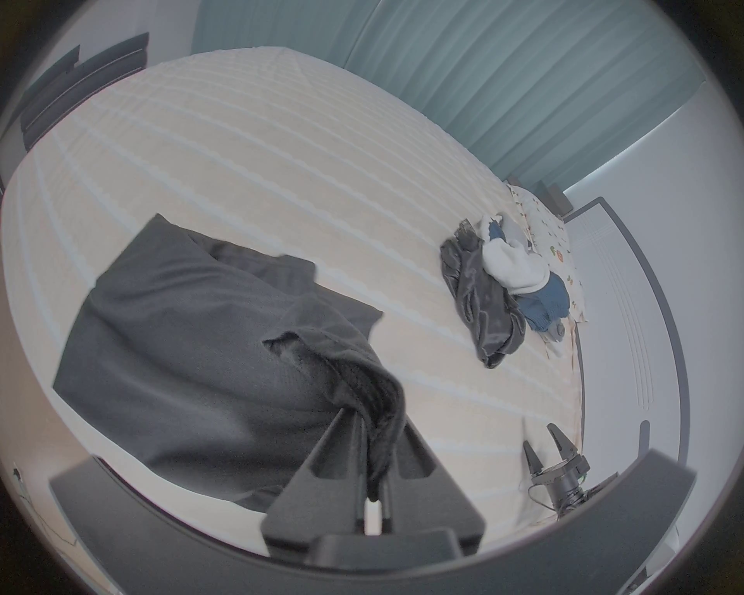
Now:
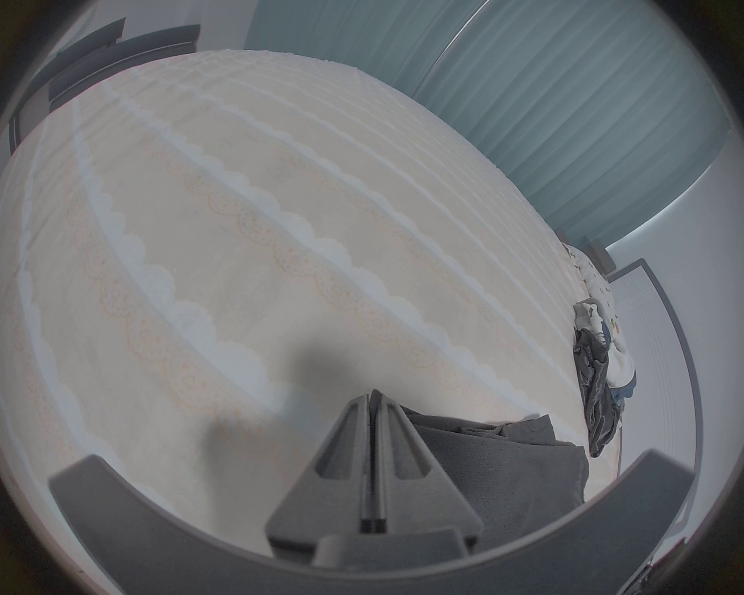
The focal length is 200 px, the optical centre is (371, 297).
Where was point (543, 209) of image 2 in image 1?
[490, 155]
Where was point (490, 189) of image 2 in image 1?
[368, 124]
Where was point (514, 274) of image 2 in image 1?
[327, 172]
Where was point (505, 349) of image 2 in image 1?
[264, 209]
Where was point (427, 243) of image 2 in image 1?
[221, 161]
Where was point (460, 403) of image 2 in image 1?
[199, 228]
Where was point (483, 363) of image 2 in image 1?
[230, 212]
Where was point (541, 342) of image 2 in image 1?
[341, 216]
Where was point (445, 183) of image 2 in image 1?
[281, 124]
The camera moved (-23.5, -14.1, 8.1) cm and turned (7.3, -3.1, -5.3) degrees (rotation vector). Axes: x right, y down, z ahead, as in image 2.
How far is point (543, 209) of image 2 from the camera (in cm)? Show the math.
In image 1: (490, 155)
Lens distortion: too large to triangulate
Depth by eye ≈ 103.8 cm
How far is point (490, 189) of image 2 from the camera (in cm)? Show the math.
In image 1: (368, 124)
Lens distortion: too large to triangulate
Depth by eye ≈ 41.1 cm
